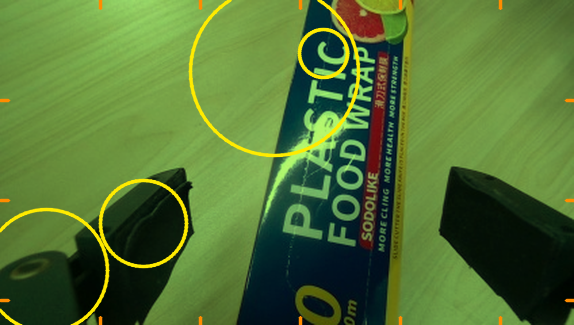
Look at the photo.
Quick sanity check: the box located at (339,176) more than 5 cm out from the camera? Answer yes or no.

Yes.

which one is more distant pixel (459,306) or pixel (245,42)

pixel (245,42)

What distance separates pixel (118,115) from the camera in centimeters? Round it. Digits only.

16

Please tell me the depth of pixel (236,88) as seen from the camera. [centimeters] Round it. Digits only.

18

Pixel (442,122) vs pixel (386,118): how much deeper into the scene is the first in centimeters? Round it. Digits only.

7

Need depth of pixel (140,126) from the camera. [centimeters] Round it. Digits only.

16

